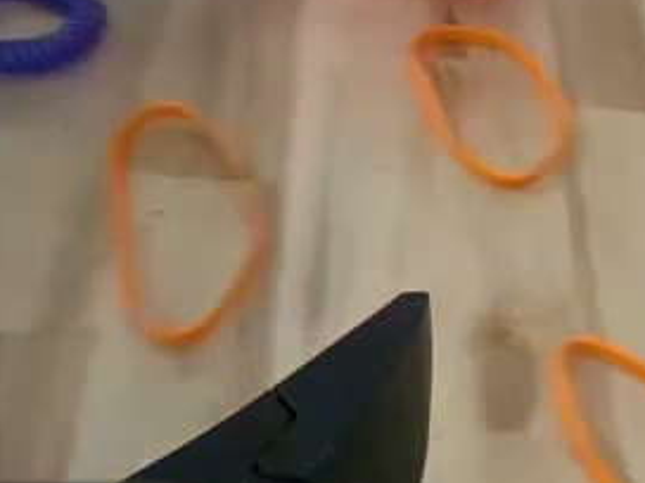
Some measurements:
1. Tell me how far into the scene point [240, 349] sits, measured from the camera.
214mm
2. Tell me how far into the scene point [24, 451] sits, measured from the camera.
201mm
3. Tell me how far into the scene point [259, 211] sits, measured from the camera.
234mm
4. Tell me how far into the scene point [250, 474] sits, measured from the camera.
65mm
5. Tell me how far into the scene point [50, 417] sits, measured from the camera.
205mm
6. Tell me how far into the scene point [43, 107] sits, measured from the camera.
248mm
